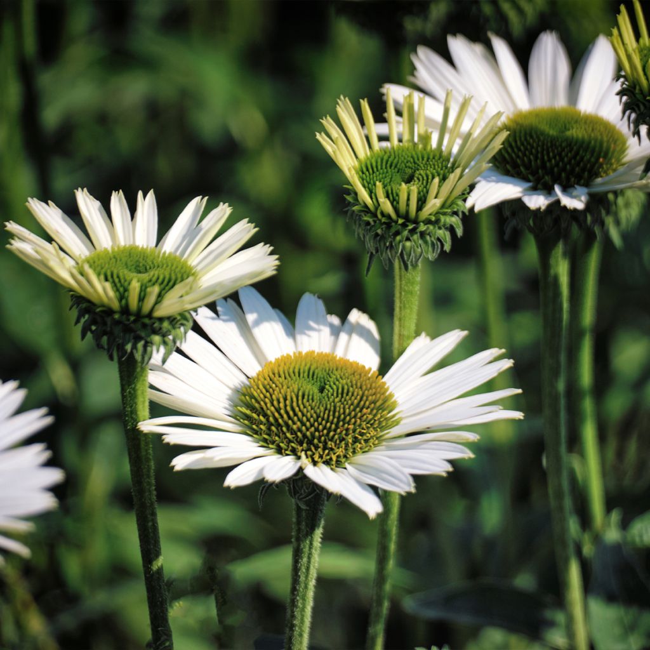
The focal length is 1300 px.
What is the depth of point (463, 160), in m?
0.27
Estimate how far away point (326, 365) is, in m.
0.28
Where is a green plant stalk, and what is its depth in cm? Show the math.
Pixel: (584, 369)
Edges: (581, 233), (595, 532)
Size in the image = √((595 - 581)² + (532 - 233)²) = 299 px
Physical size ≈ 7.9 cm
Distance from the camera = focal length × physical size / size in the image = 1300 × 7.9 / 299 = 34.3 cm
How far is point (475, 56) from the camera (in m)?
0.33
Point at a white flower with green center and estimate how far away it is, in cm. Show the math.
Pixel: (319, 399)
Edges: (150, 381), (519, 417)
Size in the image = √((519 - 150)² + (417 - 381)²) = 371 px
Physical size ≈ 7.8 cm
Distance from the camera = focal length × physical size / size in the image = 1300 × 7.8 / 371 = 27.3 cm
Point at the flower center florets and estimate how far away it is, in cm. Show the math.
Pixel: (317, 407)
Edges: (238, 402), (399, 417)
Size in the image = √((399 - 238)² + (417 - 402)²) = 162 px
Physical size ≈ 3.4 cm
Distance from the camera = focal length × physical size / size in the image = 1300 × 3.4 / 162 = 27.3 cm
